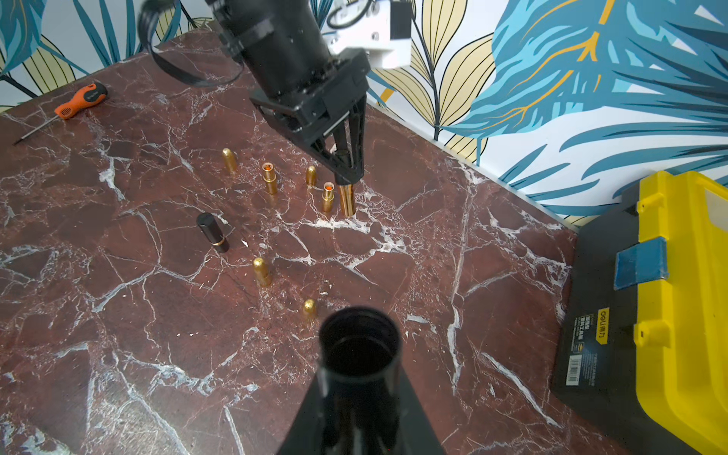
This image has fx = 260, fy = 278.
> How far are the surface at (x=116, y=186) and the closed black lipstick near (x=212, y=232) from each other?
About 21.7 cm.
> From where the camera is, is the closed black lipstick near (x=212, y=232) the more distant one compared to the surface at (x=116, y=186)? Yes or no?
No
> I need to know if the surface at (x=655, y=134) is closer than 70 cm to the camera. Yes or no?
Yes
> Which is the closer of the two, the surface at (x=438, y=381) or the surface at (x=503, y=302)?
Closer: the surface at (x=438, y=381)
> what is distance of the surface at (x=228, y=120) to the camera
The surface at (x=228, y=120) sits about 50.8 cm away.
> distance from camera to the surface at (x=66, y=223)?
36.9 cm from the camera.
